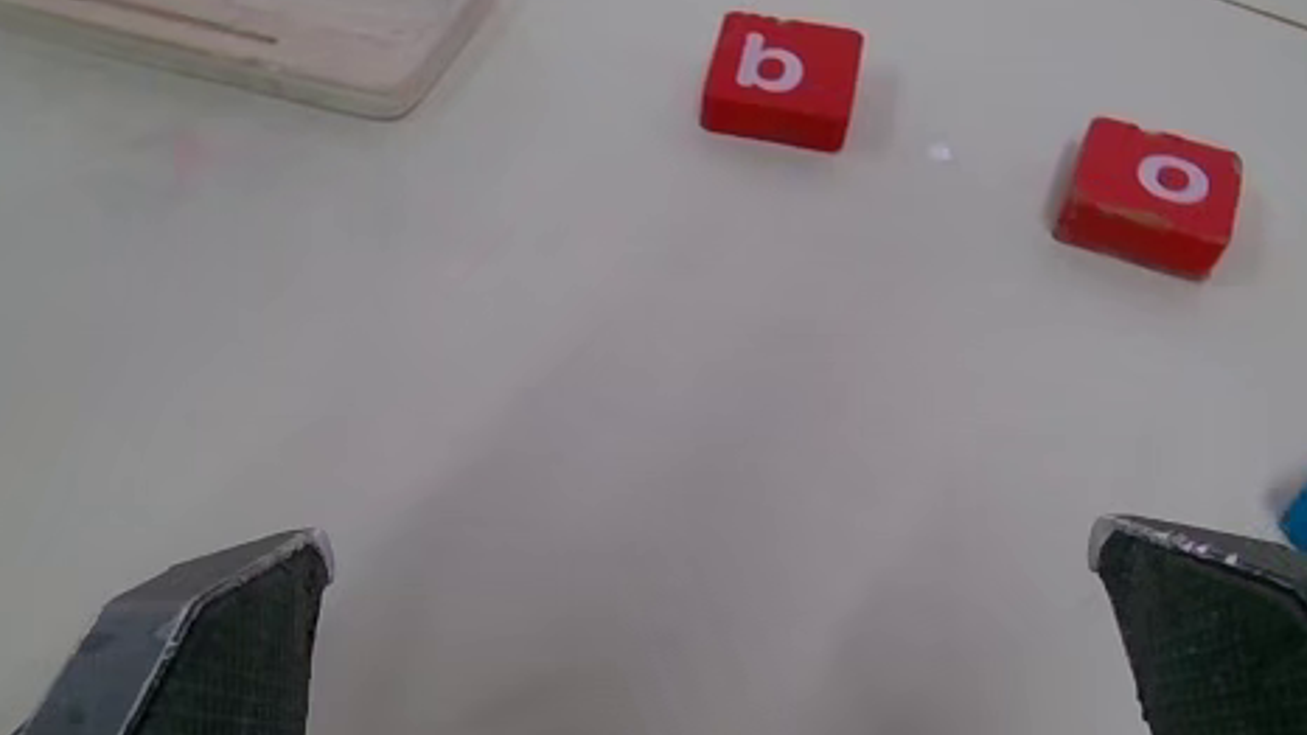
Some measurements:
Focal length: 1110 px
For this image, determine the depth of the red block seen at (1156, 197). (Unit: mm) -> About 202 millimeters.
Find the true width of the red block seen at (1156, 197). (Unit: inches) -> About 1 inch.
